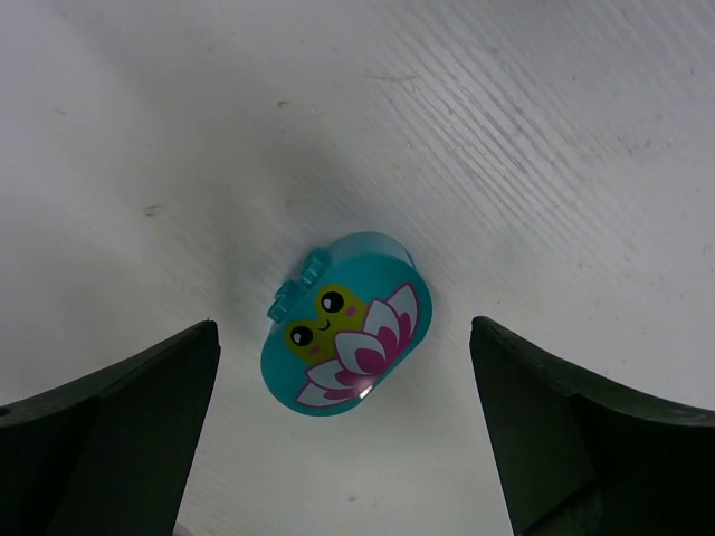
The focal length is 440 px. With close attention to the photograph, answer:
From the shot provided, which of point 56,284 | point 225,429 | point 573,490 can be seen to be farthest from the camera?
point 225,429

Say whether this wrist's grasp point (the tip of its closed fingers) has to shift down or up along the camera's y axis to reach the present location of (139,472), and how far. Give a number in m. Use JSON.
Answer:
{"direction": "down", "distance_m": 0.025}

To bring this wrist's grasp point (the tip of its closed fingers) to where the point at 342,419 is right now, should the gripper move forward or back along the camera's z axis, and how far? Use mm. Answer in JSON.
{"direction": "forward", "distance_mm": 37}

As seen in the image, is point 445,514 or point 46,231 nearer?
point 46,231

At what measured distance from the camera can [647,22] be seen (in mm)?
143

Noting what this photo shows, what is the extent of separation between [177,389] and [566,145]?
0.484 ft

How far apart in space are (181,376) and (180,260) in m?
0.06

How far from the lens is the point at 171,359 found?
0.366 feet

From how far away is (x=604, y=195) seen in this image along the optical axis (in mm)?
160

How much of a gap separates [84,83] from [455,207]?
0.13 metres

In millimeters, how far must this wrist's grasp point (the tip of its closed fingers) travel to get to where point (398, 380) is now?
46

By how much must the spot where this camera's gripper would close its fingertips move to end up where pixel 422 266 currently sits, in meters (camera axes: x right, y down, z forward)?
(0.029, -0.021, 0.018)

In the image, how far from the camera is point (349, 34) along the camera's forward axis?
143mm

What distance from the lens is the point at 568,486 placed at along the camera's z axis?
3.10 inches

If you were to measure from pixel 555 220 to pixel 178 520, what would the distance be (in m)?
0.21

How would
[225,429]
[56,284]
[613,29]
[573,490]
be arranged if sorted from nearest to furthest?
[573,490], [613,29], [56,284], [225,429]

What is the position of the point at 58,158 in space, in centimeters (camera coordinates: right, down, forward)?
(-10.5, -3.9, 15.2)

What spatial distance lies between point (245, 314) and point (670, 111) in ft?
0.56

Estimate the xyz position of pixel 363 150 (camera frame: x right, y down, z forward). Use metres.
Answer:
(0.001, -0.042, 0.153)

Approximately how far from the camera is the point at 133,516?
0.09m

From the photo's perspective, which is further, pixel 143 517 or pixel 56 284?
pixel 56 284

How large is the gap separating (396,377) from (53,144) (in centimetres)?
15.2

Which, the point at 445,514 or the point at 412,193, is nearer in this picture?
the point at 412,193

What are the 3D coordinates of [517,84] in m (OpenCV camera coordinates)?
(0.053, -0.063, 0.148)

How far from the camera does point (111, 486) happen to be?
0.09 metres

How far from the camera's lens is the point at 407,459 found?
193 mm

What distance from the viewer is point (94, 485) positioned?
0.08 m
